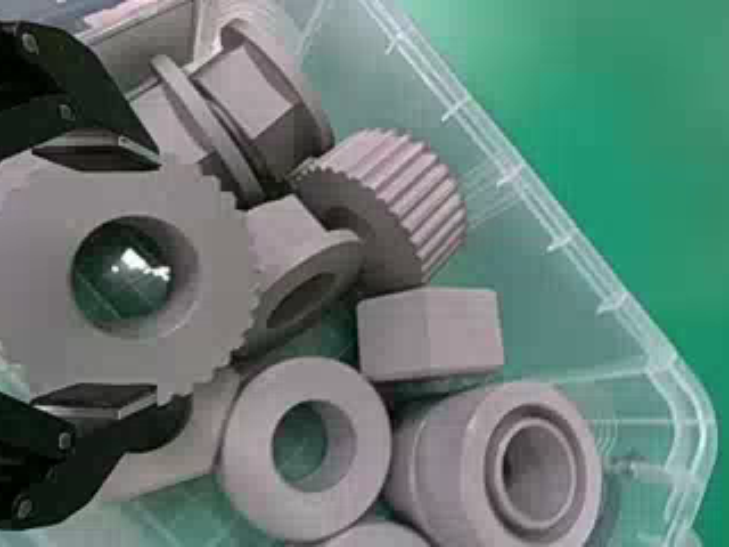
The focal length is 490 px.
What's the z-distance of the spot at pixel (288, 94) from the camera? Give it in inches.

11.1

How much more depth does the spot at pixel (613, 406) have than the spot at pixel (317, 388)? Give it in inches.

1.7

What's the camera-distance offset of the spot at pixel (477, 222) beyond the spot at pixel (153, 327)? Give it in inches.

3.8

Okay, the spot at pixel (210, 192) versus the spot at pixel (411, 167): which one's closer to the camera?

spot at pixel (210, 192)

